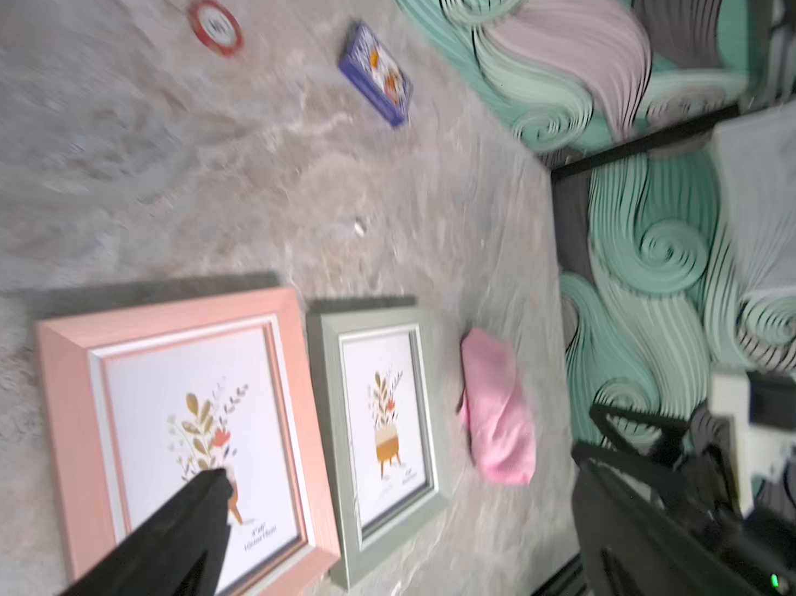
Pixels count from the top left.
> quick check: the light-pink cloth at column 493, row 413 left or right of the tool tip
Right
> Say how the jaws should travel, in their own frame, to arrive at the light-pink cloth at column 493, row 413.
10.8 cm right, 25.0 cm down, 25.6 cm forward
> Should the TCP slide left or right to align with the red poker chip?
Left
